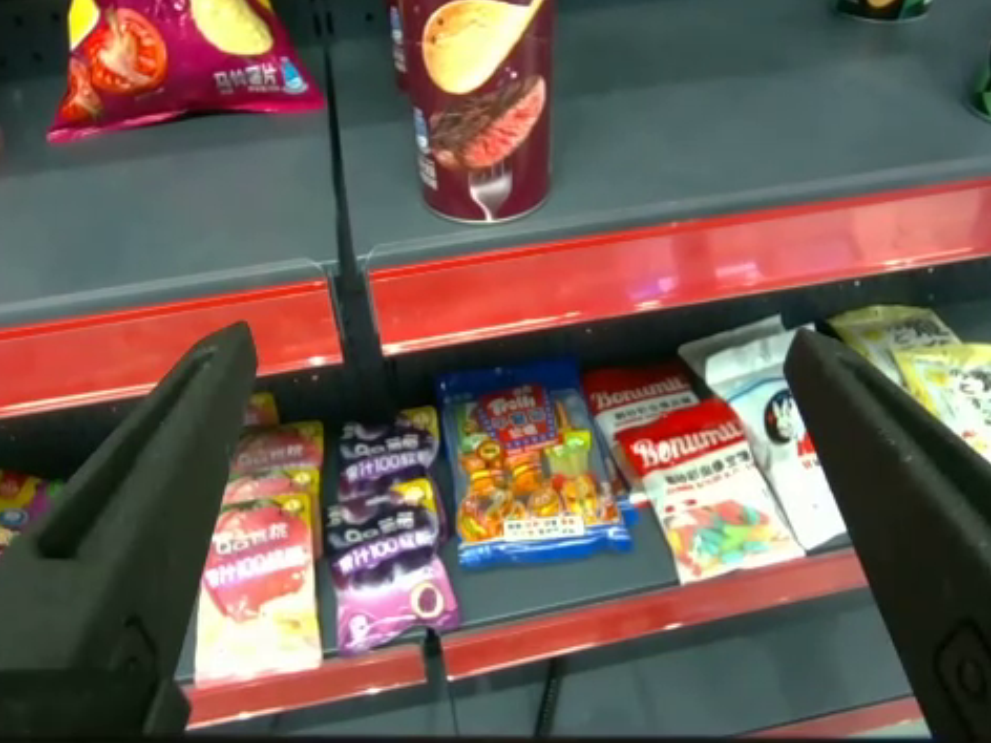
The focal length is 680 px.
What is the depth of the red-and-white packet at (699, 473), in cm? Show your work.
True size ≈ 16.4 cm
Opposite edges: (673, 413), (742, 568)
Size in the image = √((742 - 673)² + (568 - 413)²) = 170 px
Distance from the camera = focal length × true size / size in the image = 680 × 16.4 / 170 = 65.6 cm
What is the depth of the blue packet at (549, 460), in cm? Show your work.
True size ≈ 15.4 cm
Opposite edges: (454, 473), (604, 453)
Size in the image = √((604 - 454)² + (473 - 453)²) = 151 px
Distance from the camera = focal length × true size / size in the image = 680 × 15.4 / 151 = 69.4 cm
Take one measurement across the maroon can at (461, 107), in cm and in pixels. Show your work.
True size ≈ 6.0 cm
Opposite edges: (414, 107), (549, 107)
Size in the image = 549 - 414 = 135 px
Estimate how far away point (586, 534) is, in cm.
63.6
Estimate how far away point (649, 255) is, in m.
0.323
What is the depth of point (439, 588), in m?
0.619
